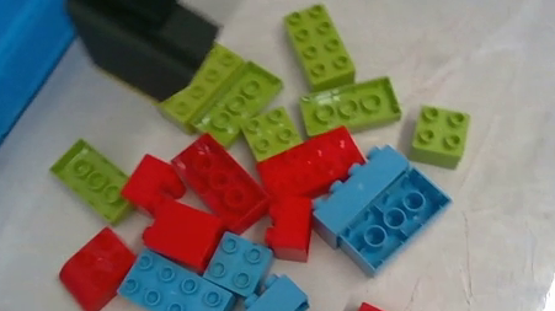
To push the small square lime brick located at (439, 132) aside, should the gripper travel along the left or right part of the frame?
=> Right.
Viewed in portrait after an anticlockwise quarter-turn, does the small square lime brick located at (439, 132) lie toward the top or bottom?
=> Top.
